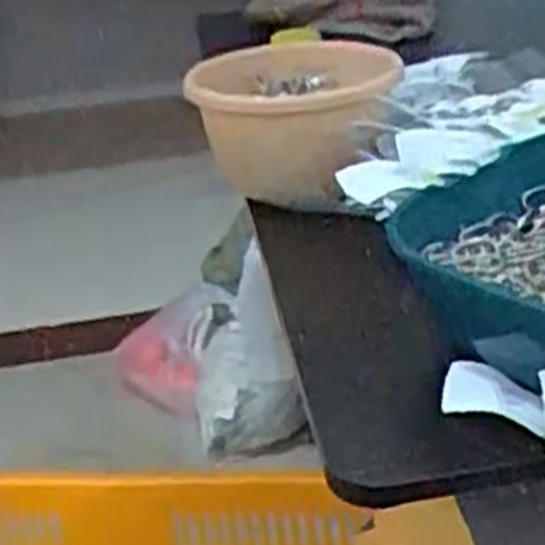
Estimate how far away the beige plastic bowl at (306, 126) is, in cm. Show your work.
Endpoints: (183, 79), (401, 78)
Real span ≈ 17.5 cm
Span in pixels = √((401 − 183)² + (79 − 78)²) = 218 px
Focal length ≈ 1050 px
Distance from the camera = focal length × real span / span in pixels = 1050 × 17.5 / 218 = 84.3 cm
